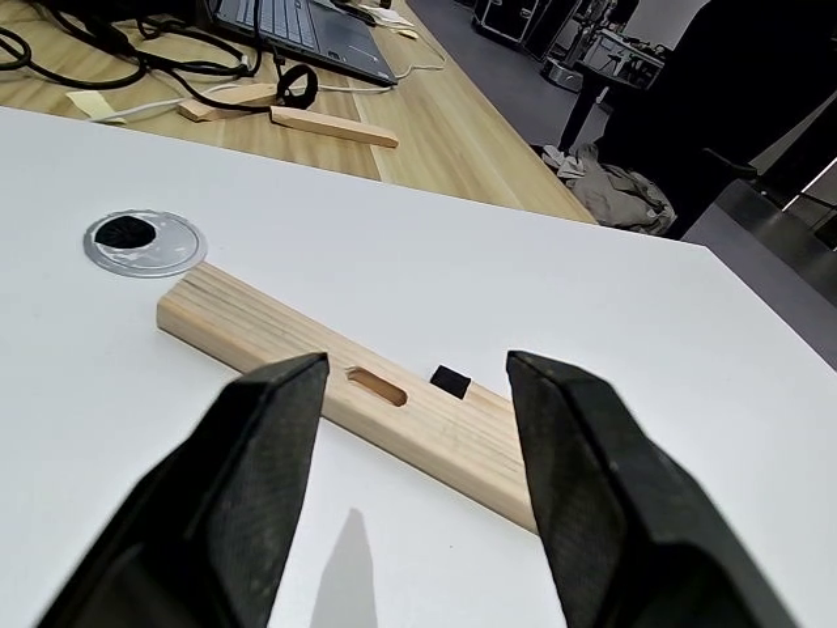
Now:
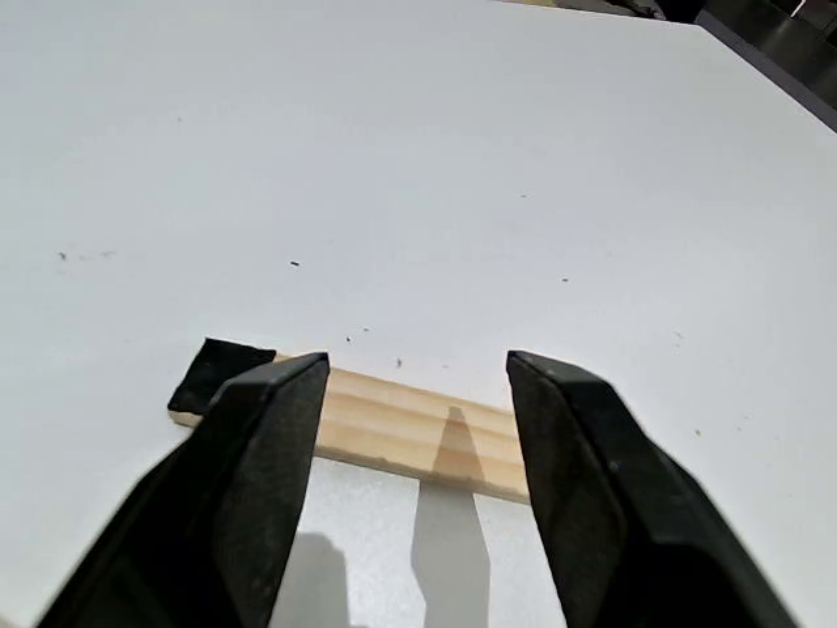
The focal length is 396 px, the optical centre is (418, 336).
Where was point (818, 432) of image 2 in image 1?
[802, 609]
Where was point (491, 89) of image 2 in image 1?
[562, 292]
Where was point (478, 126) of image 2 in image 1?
[554, 321]
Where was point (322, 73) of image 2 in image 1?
[452, 269]
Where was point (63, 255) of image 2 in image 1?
hidden
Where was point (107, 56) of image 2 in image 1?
[323, 241]
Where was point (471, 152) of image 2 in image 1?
[551, 341]
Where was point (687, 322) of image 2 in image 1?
hidden
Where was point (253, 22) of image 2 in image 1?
[408, 224]
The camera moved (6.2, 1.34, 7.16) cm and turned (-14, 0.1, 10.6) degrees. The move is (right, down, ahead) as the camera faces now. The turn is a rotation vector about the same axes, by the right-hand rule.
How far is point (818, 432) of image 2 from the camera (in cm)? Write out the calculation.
Match in image 1: (802, 609)
Lens distortion: too large to triangulate
Depth ~ 16.2 cm
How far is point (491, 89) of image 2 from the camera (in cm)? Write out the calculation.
Match in image 1: (562, 292)
Lens distortion: small
With the camera's turn undone = (562, 292) rotated by (14, -0.1, -10.6) degrees = (550, 161)
Shift in y = 161 - 89 = 72 px
Pixels from centre = 161 - 336 = -175 px
Depth = (focal length * move down - pixels from centre * move ahead) / shift = (396 * 1.34 - (-175) * 7.16) / 72 = (530.64 - (-1253)) / 72 = 1783.64 / 72 = 24.8 cm
